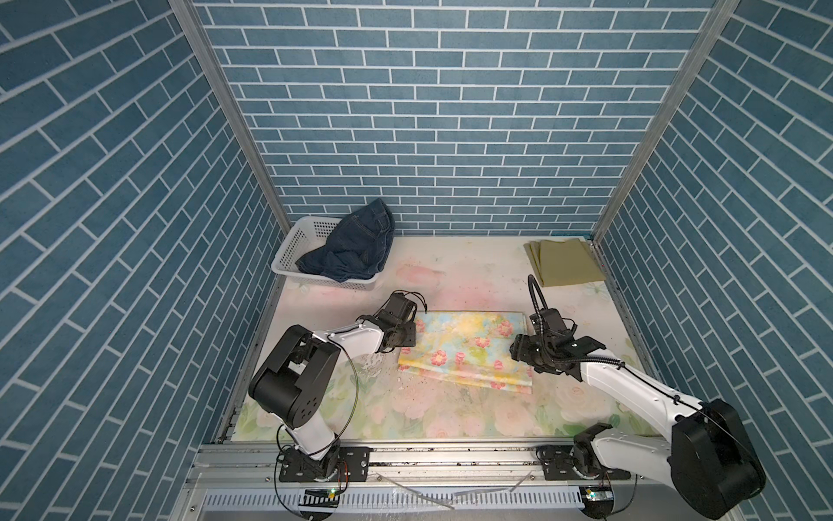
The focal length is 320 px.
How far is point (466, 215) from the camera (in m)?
1.206
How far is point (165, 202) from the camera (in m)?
0.676
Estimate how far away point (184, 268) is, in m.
0.725
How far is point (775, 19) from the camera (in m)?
0.629
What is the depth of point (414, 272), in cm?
113.7
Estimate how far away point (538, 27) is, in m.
0.755
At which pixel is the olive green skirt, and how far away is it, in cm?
(572, 261), 114.1 cm
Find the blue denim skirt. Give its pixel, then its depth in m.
(361, 243), 1.162 m
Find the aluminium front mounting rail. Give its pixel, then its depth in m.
(402, 483), 0.733 m
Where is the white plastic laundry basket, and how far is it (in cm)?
(309, 231), 117.0 cm
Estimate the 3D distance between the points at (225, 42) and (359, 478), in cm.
108.4
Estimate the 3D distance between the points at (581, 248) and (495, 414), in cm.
68.1
